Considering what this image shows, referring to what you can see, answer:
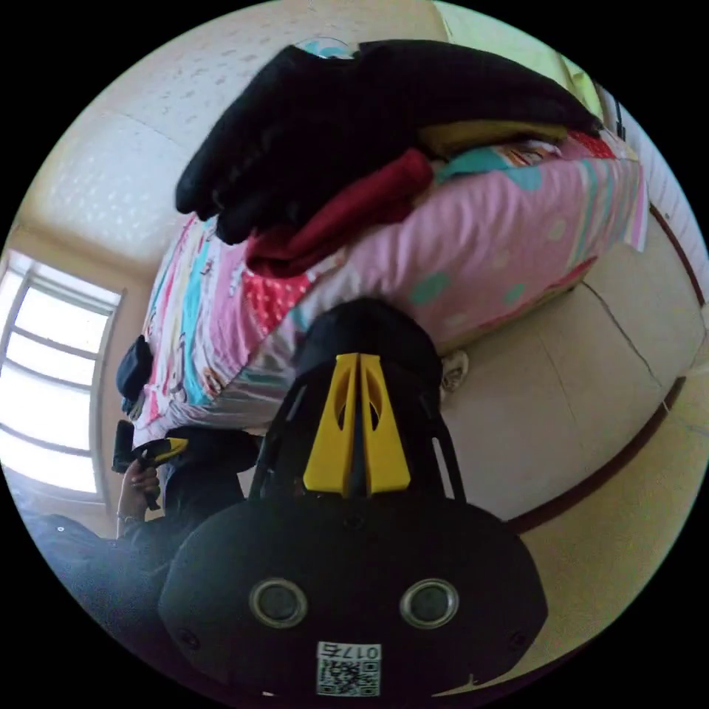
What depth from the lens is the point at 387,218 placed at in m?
0.16
